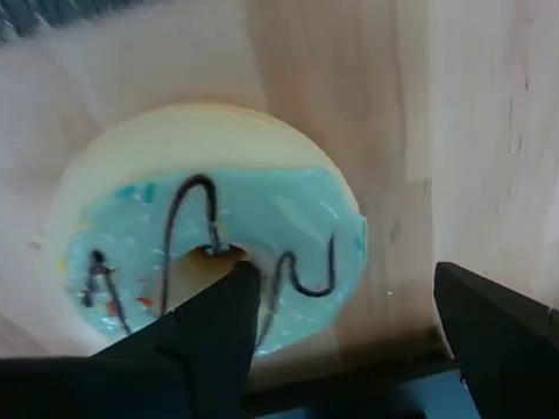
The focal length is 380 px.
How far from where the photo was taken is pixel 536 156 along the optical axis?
11.2 cm

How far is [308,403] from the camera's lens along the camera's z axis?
6.43 inches

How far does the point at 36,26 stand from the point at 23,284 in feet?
0.275

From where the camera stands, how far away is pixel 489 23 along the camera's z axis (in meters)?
0.089

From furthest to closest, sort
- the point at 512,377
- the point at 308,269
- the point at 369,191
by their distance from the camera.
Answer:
the point at 369,191 > the point at 308,269 > the point at 512,377

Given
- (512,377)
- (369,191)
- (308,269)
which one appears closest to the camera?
(512,377)

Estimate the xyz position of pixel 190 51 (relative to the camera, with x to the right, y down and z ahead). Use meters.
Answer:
(-0.021, -0.037, 0.092)

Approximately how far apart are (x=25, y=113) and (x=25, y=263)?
52mm

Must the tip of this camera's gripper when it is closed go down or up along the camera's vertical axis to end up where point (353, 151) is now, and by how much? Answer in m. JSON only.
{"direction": "up", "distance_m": 0.036}

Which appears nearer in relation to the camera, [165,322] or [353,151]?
[165,322]

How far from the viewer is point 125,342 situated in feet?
0.213

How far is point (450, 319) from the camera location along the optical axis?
0.092m

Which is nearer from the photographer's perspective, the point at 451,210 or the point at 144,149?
the point at 144,149

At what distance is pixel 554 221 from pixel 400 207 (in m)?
0.061

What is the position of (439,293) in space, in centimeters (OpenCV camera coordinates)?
(4.4, 2.3, 9.9)

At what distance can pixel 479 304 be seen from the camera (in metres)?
0.079

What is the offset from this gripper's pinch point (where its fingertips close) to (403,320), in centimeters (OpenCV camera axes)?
(3.2, 2.7, 4.7)

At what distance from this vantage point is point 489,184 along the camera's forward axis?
0.117 m

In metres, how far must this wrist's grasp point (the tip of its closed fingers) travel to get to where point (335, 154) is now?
0.035

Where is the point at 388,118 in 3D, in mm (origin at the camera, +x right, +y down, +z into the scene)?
(30, -25, 103)

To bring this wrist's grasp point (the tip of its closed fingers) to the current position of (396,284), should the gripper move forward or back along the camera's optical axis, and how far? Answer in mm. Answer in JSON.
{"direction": "forward", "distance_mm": 34}

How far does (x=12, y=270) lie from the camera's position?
0.417 ft

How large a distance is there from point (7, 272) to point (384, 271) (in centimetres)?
12.6

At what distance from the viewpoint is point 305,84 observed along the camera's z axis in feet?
0.317

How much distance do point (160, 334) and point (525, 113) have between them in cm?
11.1

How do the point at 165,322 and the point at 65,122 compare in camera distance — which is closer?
the point at 165,322

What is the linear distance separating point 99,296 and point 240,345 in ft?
0.113
